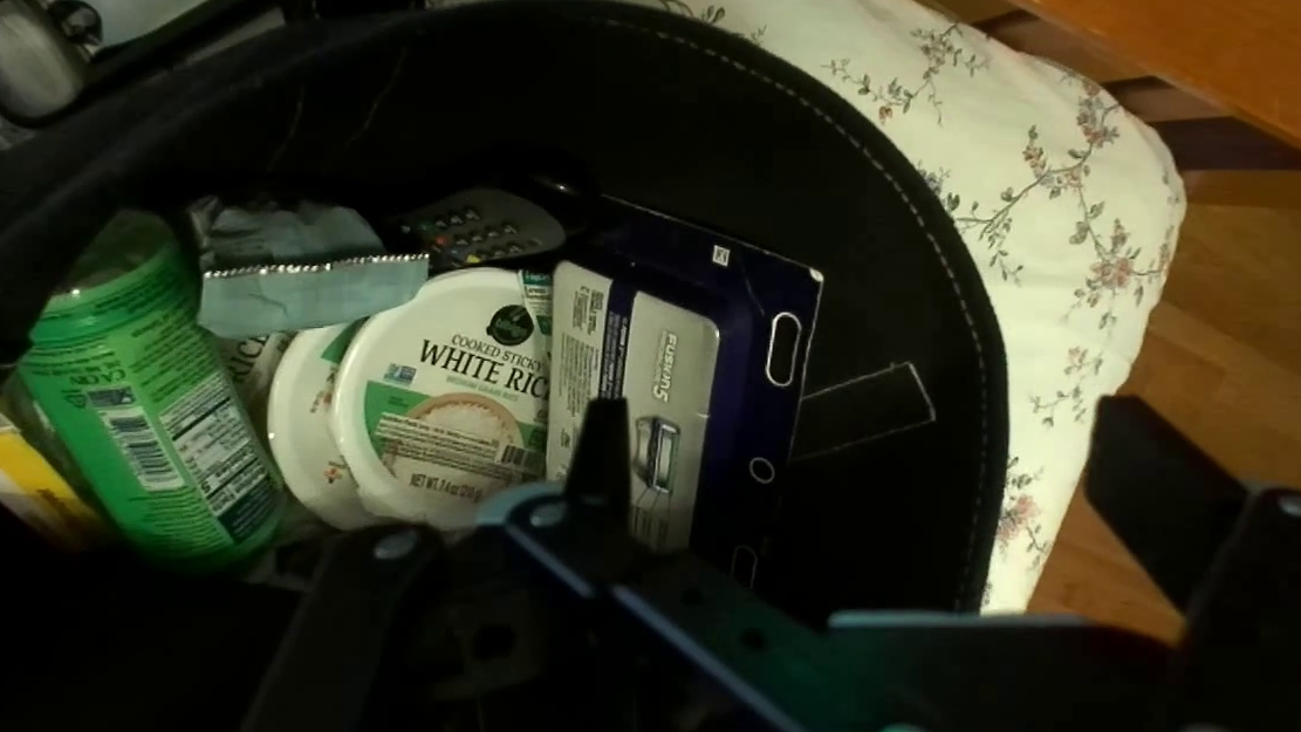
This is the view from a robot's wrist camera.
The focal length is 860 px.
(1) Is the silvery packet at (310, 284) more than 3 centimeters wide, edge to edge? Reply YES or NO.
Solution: YES
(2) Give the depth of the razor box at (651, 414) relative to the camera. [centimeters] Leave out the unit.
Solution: 36
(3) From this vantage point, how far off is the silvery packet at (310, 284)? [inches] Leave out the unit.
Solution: 14
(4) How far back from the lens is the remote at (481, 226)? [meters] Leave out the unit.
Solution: 0.37
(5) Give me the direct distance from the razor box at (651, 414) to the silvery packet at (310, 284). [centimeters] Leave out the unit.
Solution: 15
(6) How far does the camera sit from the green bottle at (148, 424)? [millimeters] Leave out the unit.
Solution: 332
